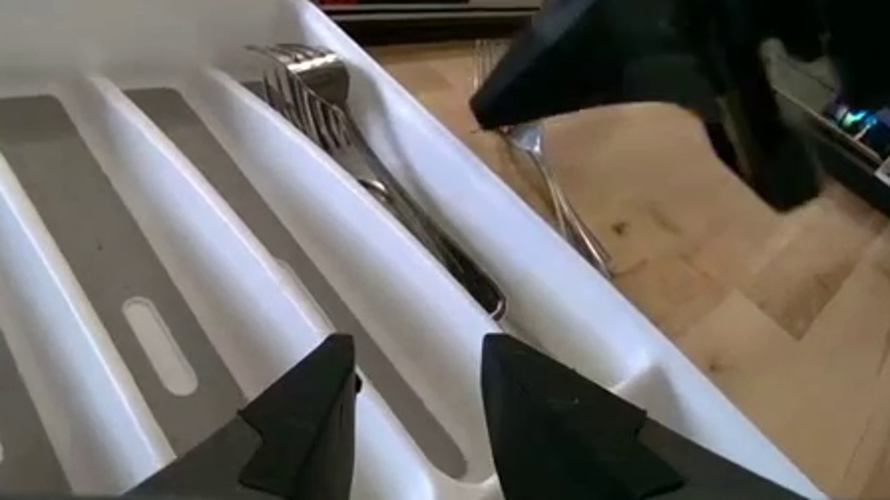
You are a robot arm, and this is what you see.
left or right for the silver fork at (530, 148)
right
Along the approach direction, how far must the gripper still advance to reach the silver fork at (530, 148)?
around 0.336 m
